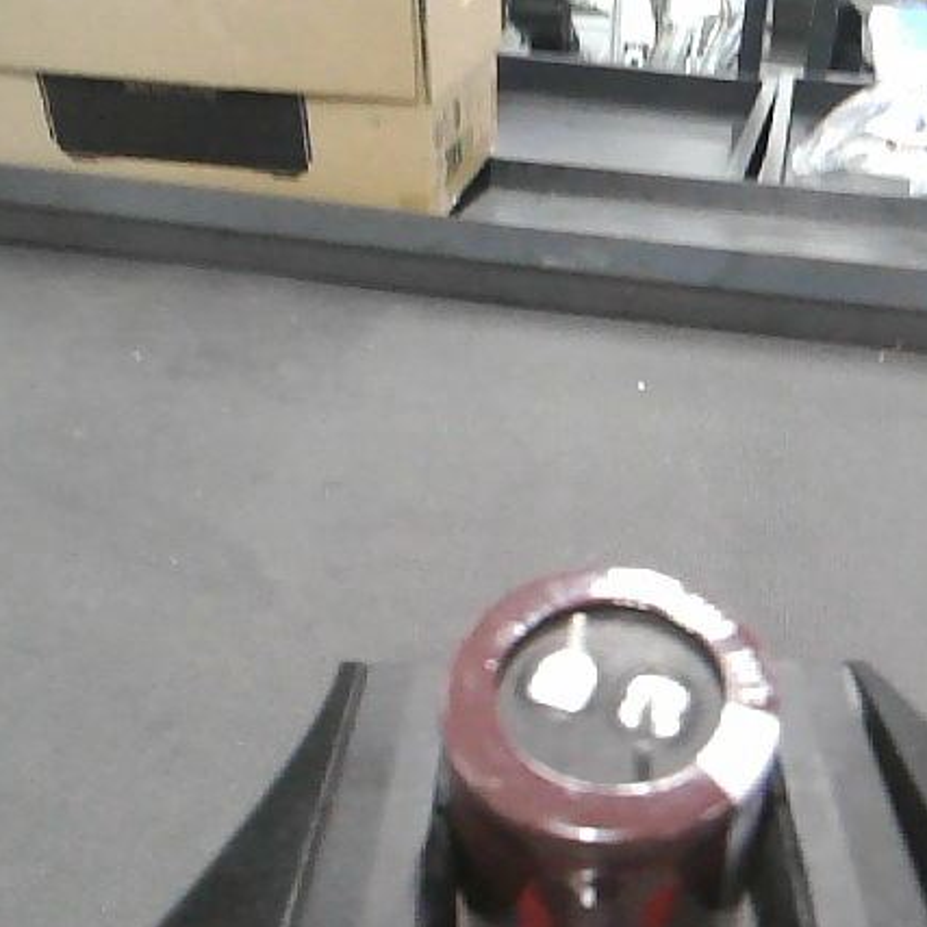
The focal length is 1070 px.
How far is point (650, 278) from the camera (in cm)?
92.9
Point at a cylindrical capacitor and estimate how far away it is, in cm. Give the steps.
Location: (611, 713)
Edges: (450, 786), (765, 786)
Size in pixels = 765 - 450 = 315 px
Actual size: about 2.6 cm
Depth = focal length * actual size / size in pixels = 1070 * 2.6 / 315 = 8.8 cm
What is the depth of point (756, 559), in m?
0.69
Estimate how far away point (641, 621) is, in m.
0.10
